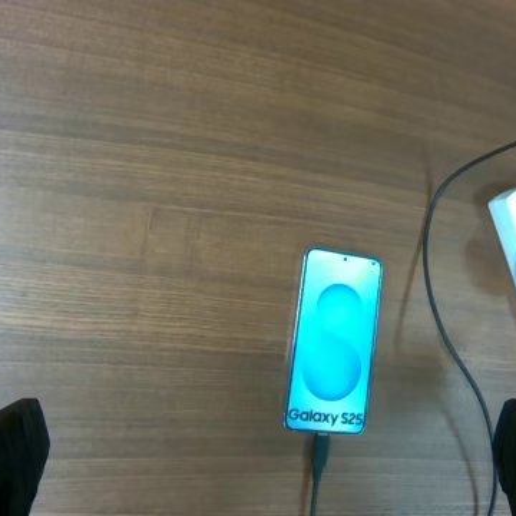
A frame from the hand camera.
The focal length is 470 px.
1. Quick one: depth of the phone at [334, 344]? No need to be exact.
38 centimeters, roughly.
